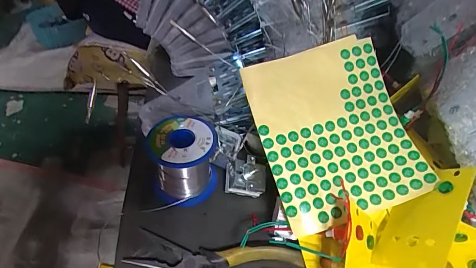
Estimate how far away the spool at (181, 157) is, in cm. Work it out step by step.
Endpoints: (181, 116), (181, 206)
True size: about 8.9 cm
Size in the image = 206 - 116 = 90 px
Focal length: about 340 px
Depth = focal length * true size / size in the image = 340 * 8.9 / 90 = 33.6 cm
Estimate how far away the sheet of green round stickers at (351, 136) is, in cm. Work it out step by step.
Endpoints: (313, 47), (369, 214)
True size: about 15.5 cm
Size in the image = sqrt((369 - 313)^2 + (214 - 47)^2) = 176 px
Depth = focal length * true size / size in the image = 340 * 15.5 / 176 = 29.9 cm
